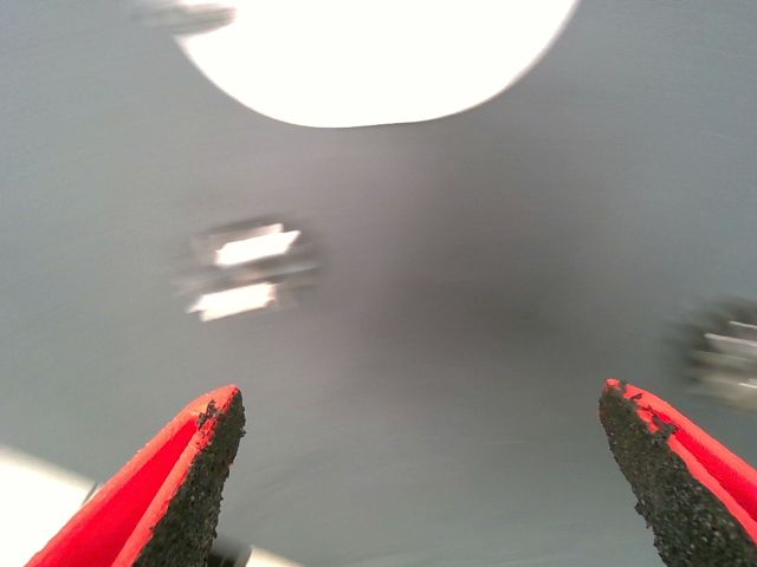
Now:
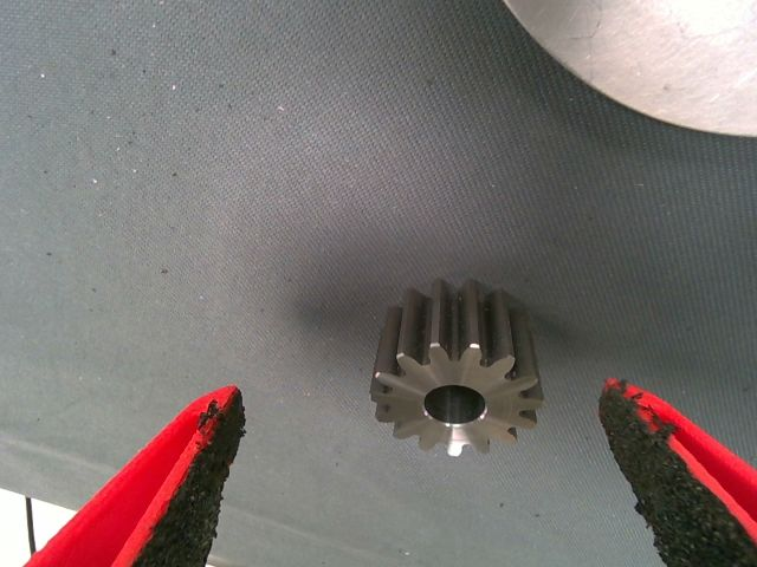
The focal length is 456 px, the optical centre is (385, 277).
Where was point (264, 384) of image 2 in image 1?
[138, 298]
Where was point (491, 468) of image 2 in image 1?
[296, 364]
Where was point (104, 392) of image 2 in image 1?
[27, 316]
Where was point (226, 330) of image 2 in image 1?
[114, 254]
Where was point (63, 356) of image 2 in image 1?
[1, 284]
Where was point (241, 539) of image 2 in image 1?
hidden
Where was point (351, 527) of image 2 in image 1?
hidden
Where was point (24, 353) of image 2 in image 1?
out of view
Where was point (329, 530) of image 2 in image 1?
hidden
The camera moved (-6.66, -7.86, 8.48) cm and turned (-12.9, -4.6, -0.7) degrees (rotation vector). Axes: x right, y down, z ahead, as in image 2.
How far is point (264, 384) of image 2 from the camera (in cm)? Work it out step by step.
In image 1: (138, 298)
Lens distortion: small
Without the rotation = (138, 298) rotated by (12.9, 4.6, 0.7) degrees = (181, 193)
Parallax in y = 193 - 384 = -191 px
Pixels from centre = 193 - 277 = -84 px
Depth = (focal length × move down - pixels from centre × move ahead) / parallax = (456 × (-7.86) - (-84) × 8.48) / (-191) = (-3584.16 - (-712.32)) / (-191) = -2871.84 / (-191) = 15.0 cm
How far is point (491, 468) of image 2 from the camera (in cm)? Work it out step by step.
In image 1: (296, 364)
Lens distortion: small
Without the rotation = (296, 364) rotated by (12.9, 4.6, 0.7) degrees = (334, 259)
Parallax in y = 259 - 468 = -209 px
Pixels from centre = 259 - 277 = -18 px
Depth = (focal length × move down - pixels from centre × move ahead) / parallax = (456 × (-7.86) - (-18) × 8.48) / (-209) = (-3584.16 - (-152.64)) / (-209) = -3431.52 / (-209) = 16.4 cm
